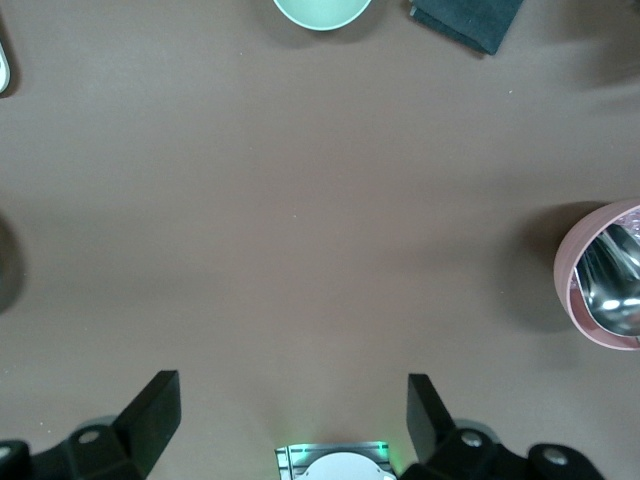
> How far forward is the green bowl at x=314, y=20, measured from the fingertips along where the gripper points?
(1) 18.4 cm
(2) 30.1 cm
(3) 49.5 cm
(4) 81.3 cm
(2)
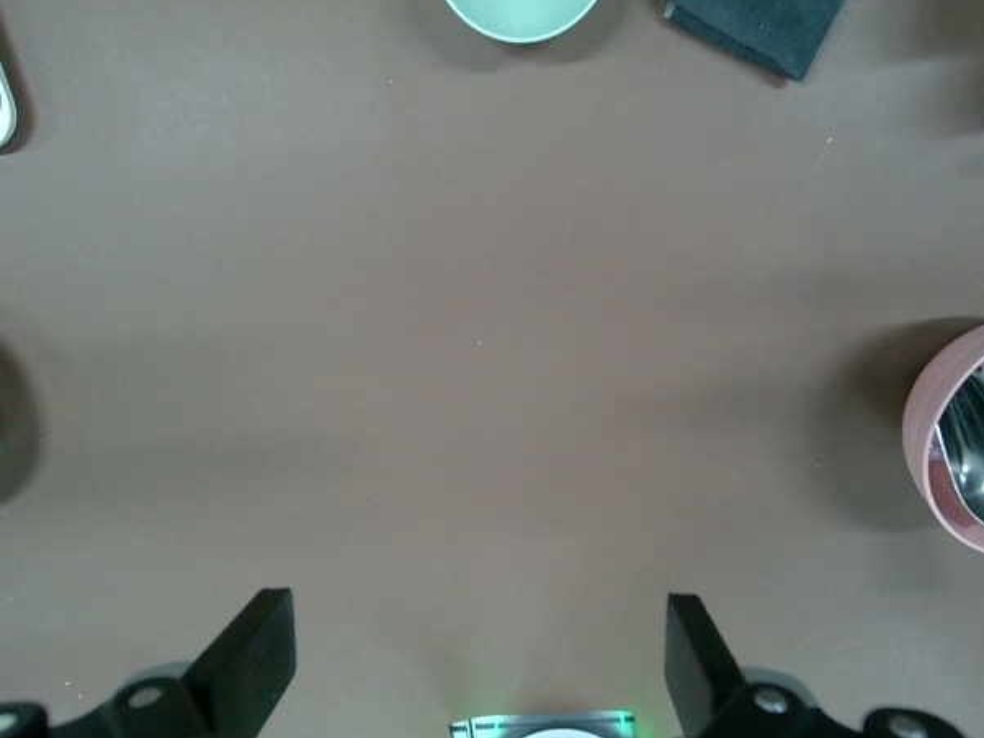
> How far forward is the pink bowl at x=939, y=382, measured from the fingertips along where the gripper points?
(1) 74.6 cm
(2) 47.6 cm
(3) 116.8 cm
(4) 30.4 cm
(4)
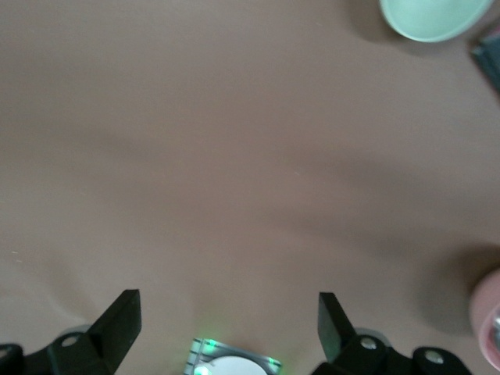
> How far forward is the green bowl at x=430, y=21, measured from the fingertips along where the gripper points?
(1) 5.9 cm
(2) 11.8 cm
(3) 23.6 cm
(3)
